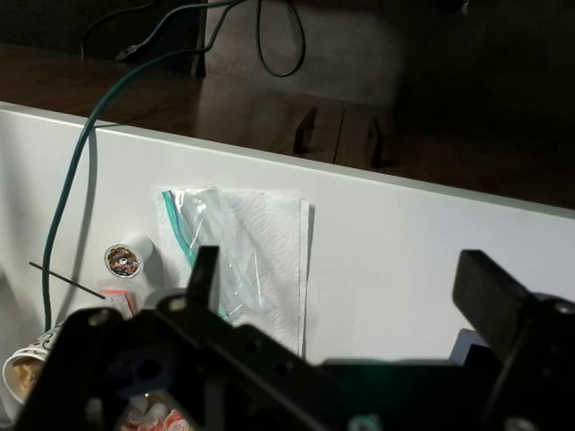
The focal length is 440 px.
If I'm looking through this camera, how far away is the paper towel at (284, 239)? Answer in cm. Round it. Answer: 51
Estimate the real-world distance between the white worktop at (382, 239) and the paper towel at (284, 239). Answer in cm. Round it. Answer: 11
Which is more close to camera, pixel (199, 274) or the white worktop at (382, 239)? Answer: pixel (199, 274)
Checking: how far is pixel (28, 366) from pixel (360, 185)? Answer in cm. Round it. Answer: 44
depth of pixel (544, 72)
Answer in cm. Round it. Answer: 120
